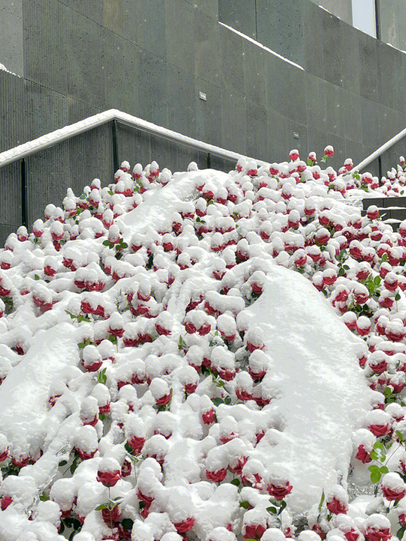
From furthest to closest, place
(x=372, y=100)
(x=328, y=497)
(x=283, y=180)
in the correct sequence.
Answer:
(x=372, y=100) > (x=283, y=180) > (x=328, y=497)

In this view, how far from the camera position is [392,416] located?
3.36 meters

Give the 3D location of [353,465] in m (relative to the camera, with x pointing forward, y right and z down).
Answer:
(3.19, 0.57, 0.74)

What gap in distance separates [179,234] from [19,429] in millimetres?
2078

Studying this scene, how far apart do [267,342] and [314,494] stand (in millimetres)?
914

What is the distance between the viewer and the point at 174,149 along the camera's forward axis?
25.6 feet

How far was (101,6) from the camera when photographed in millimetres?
7427

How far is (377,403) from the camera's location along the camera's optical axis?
3.44 meters

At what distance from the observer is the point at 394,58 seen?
1368 centimetres

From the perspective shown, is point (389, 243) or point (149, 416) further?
point (389, 243)

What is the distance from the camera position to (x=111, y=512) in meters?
2.85

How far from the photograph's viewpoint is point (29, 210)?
6093mm

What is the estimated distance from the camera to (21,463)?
323 cm

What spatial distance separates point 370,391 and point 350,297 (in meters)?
0.77

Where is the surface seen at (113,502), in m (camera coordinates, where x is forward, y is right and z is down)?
(2.86, -0.31, 0.79)

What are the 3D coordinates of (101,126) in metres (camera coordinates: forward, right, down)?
(6.95, -0.85, -1.20)

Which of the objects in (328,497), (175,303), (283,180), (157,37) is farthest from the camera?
(157,37)

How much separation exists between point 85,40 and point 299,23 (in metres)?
4.99

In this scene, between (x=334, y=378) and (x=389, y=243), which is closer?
(x=334, y=378)

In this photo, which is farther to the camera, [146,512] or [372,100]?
[372,100]

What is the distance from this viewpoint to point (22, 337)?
13.2 feet

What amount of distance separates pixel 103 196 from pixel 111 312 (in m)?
2.08

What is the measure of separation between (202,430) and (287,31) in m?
9.05
